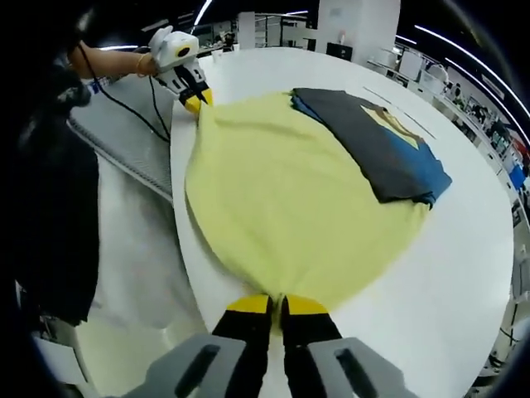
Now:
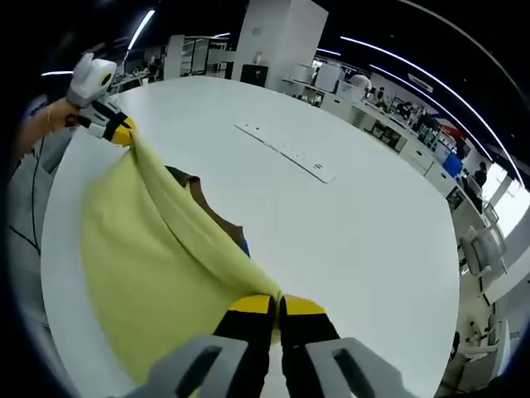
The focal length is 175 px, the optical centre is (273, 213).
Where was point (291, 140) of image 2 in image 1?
[406, 107]
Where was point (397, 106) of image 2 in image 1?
[472, 107]
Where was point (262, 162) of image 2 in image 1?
[396, 114]
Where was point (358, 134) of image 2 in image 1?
[445, 120]
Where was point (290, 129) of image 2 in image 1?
[401, 101]
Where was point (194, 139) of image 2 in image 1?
[340, 87]
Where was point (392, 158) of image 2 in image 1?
[470, 145]
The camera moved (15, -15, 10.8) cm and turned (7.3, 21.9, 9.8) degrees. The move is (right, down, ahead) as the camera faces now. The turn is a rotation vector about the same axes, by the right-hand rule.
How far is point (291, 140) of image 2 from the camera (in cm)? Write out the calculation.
Match in image 1: (406, 107)
Lens distortion: too large to triangulate
Depth ≈ 42.3 cm
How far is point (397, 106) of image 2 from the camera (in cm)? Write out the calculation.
Match in image 1: (472, 107)
Lens distortion: too large to triangulate
Depth ≈ 338.5 cm
